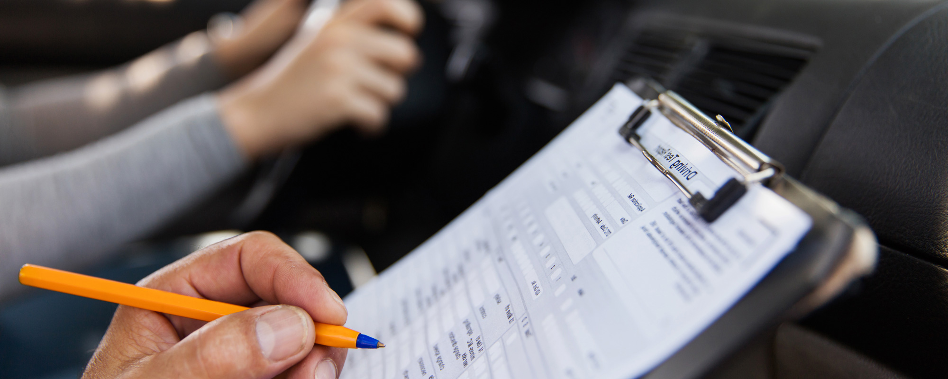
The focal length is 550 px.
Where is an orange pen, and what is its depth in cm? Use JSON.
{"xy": [170, 301], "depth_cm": 20.0}
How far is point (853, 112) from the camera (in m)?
0.217
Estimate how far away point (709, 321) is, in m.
0.140
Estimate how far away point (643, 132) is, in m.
0.200
